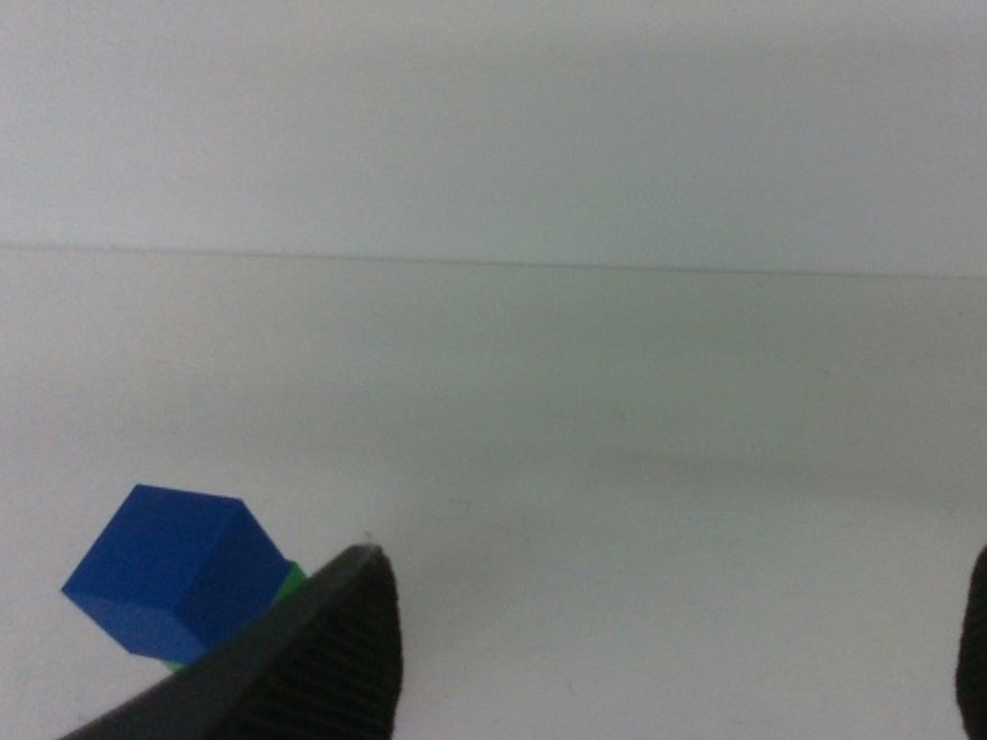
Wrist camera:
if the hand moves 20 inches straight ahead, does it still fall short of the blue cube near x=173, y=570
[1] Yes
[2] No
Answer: 2
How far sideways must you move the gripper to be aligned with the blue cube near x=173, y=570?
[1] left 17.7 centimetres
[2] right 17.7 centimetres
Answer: 1
